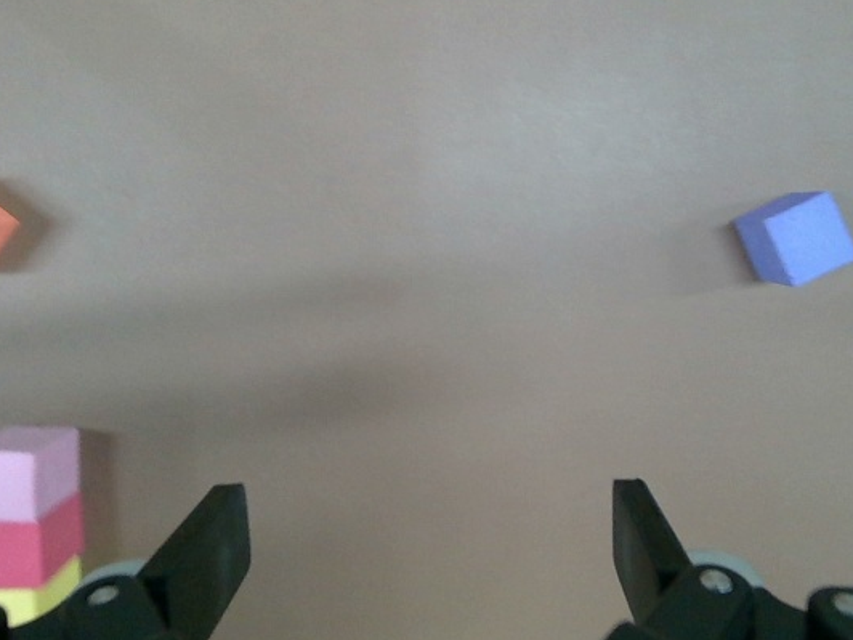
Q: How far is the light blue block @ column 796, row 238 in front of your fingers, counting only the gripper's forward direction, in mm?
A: Something like 347 millimetres.
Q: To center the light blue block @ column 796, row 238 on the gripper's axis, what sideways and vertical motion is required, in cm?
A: Go 27.8 centimetres to the right and 4.1 centimetres up.
